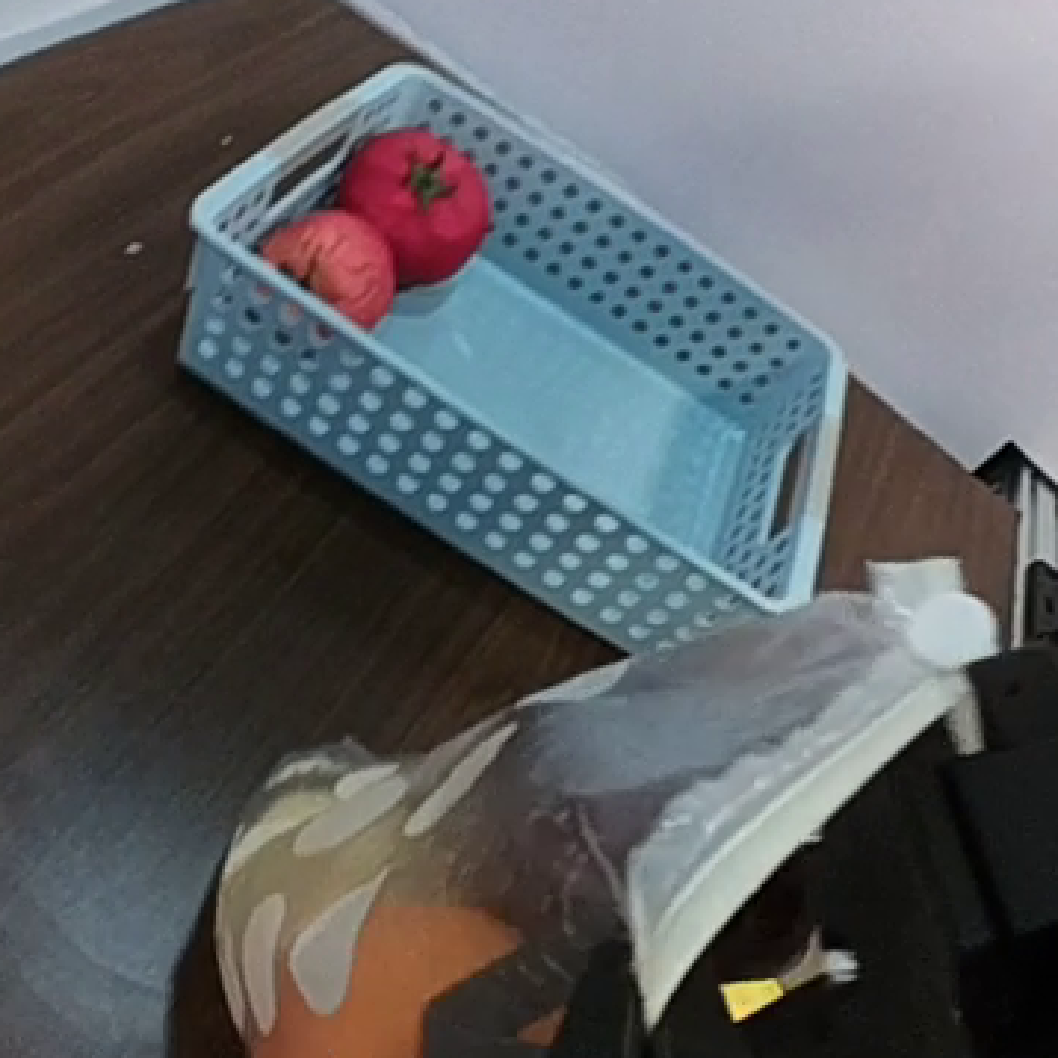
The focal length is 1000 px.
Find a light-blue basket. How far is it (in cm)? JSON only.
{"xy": [595, 406], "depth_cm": 53.8}
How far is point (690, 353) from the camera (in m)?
0.571
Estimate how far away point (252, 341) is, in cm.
38.0
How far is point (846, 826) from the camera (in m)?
0.119
